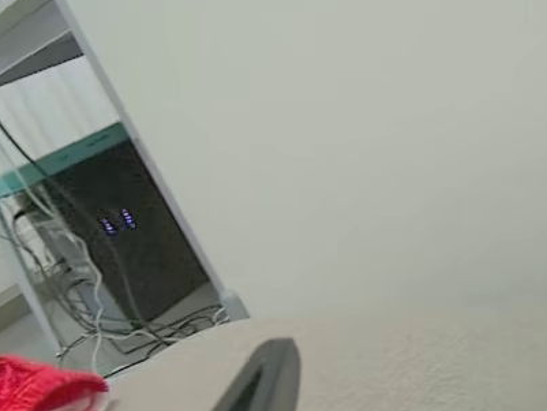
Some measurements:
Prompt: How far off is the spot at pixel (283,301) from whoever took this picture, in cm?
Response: 105.8cm

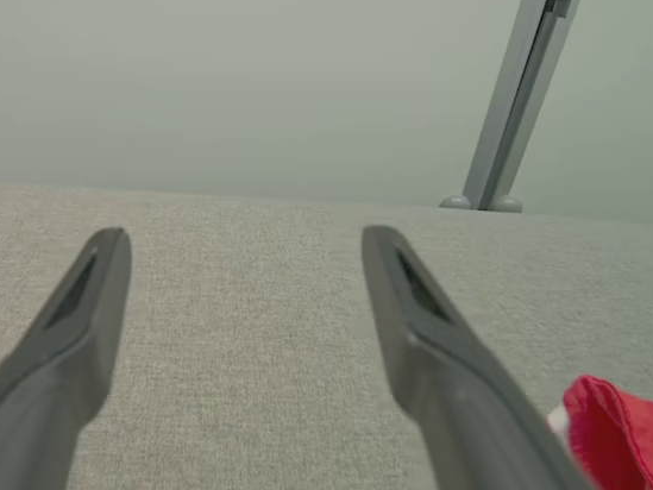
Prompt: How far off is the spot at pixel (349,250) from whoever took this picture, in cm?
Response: 36.5cm

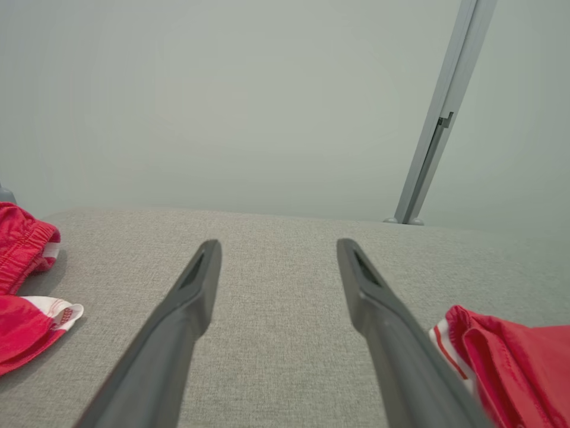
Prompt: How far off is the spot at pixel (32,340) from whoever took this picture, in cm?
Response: 18.2cm

